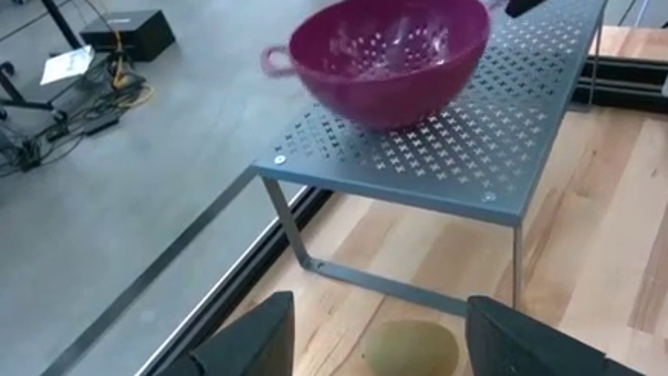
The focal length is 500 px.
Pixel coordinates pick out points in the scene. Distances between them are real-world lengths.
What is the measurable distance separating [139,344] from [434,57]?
1498 mm

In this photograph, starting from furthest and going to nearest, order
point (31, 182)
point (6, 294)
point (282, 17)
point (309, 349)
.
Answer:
point (282, 17), point (31, 182), point (6, 294), point (309, 349)

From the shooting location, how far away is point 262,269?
503 millimetres

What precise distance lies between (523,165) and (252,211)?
65.09 inches

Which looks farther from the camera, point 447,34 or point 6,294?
point 6,294

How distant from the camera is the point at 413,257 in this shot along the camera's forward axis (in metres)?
0.48

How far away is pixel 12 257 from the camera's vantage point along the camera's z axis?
2081 millimetres

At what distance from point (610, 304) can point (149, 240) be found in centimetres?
182.9

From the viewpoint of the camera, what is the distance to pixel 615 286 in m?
0.40

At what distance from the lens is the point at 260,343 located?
0.08 m

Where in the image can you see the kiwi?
(411,353)

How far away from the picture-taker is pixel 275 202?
0.47m

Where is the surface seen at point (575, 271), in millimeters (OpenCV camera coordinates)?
(209, 72, 420)

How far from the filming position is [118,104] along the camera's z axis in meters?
2.88

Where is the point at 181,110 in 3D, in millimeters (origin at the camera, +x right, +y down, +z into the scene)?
(-811, -406, 2670)

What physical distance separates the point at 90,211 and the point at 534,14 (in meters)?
2.15

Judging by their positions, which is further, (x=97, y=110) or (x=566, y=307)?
(x=97, y=110)

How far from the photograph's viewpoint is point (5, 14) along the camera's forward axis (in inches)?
157.53
